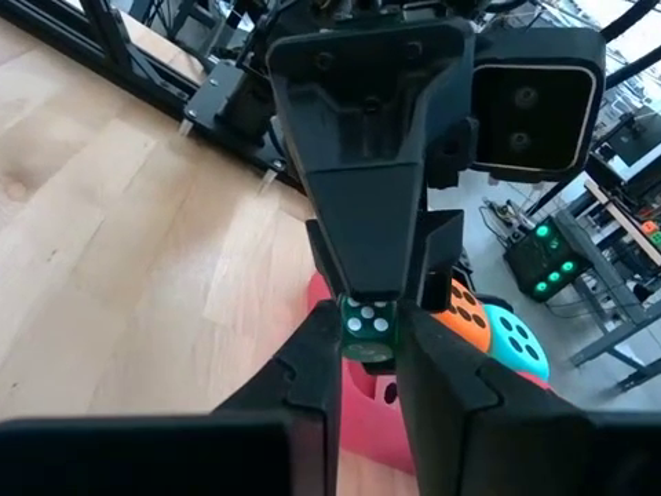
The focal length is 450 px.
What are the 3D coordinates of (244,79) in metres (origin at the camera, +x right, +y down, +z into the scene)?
(-0.094, -0.183, 0.483)

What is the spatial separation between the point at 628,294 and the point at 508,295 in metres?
0.751

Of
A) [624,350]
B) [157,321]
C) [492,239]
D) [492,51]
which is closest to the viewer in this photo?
[492,51]

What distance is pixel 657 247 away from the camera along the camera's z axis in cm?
289.3

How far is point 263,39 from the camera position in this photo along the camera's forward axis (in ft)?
1.416

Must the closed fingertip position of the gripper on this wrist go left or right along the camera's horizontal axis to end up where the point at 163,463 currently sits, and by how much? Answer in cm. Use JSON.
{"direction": "left", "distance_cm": 2.3}

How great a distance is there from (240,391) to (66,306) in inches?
10.20

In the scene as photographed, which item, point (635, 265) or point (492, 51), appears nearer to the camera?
point (492, 51)

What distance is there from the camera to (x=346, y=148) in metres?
0.132

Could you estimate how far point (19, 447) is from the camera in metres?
0.035

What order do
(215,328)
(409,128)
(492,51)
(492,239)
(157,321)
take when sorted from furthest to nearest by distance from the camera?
(492,239)
(215,328)
(157,321)
(492,51)
(409,128)

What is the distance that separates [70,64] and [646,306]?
347.8cm

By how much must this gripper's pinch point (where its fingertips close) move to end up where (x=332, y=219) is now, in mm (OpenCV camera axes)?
(-10, -25, 11)

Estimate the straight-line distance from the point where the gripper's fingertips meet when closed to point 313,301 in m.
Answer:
0.299

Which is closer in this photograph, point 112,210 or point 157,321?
point 157,321

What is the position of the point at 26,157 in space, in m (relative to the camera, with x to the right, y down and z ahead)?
(-0.230, -0.068, 0.334)

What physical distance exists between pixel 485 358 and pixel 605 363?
12.917 feet

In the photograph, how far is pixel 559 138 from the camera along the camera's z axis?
180mm

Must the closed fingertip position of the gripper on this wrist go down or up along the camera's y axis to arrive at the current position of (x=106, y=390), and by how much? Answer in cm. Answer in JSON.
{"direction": "down", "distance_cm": 6.4}

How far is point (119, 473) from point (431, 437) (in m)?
0.055

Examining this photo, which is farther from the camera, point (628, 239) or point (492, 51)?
point (628, 239)

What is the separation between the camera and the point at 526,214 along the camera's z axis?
4.179 meters

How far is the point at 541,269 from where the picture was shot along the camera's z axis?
10.843 ft

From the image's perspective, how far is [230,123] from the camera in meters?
0.504

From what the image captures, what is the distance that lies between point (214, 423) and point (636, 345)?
13.556 ft

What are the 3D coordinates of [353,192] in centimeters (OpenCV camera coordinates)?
(0.6, -1.5, 12.4)

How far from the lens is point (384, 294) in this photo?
0.109 m
